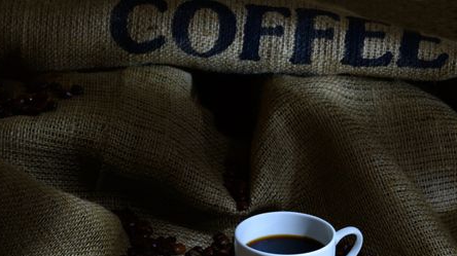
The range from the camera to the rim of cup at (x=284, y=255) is 99.2 centimetres.
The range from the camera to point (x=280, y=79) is 119.6 centimetres.
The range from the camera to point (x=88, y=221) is 107.8 centimetres.
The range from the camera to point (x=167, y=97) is 117.9 centimetres.
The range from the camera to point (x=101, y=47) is 119.5 centimetres.
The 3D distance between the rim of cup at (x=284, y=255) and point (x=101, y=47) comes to 31.3 centimetres.
